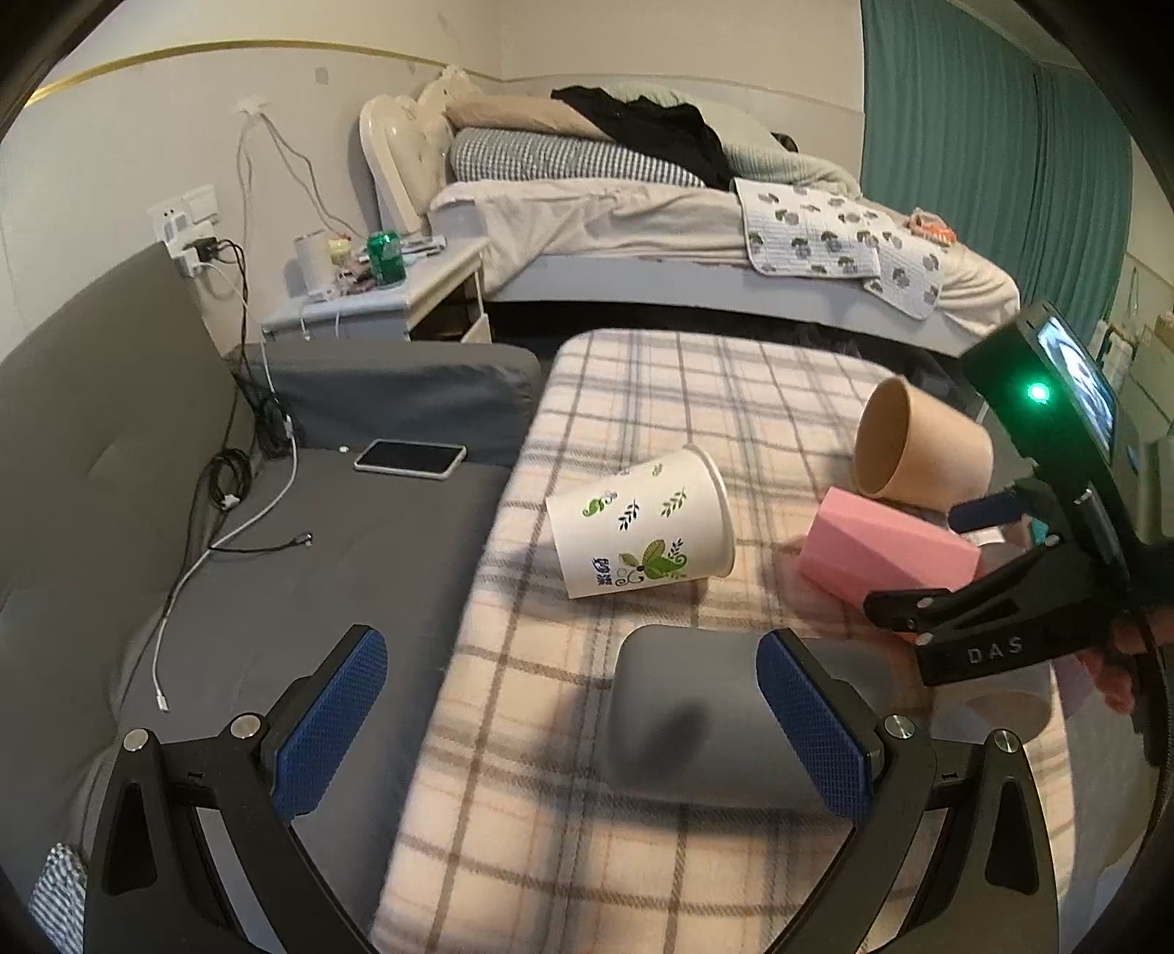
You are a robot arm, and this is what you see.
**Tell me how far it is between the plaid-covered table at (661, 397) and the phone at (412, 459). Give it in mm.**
402 mm

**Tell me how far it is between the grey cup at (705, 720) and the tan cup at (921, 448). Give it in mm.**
227 mm

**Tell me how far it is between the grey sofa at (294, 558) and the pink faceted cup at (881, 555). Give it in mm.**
616 mm

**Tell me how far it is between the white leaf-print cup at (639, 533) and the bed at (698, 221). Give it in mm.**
1177 mm

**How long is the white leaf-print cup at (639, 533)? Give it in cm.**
8.2 cm

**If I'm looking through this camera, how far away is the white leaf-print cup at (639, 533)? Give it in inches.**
7.9 in

